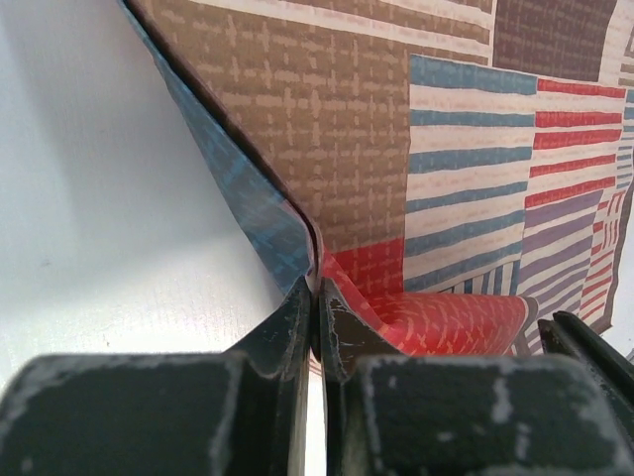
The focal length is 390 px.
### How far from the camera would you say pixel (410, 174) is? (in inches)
around 8.9 in

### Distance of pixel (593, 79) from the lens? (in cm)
around 35.1 cm

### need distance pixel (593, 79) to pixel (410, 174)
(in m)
around 0.258 m

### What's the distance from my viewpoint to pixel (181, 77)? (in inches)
around 5.5 in

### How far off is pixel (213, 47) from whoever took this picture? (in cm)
around 14.6 cm

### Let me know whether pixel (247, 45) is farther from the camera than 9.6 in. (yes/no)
no

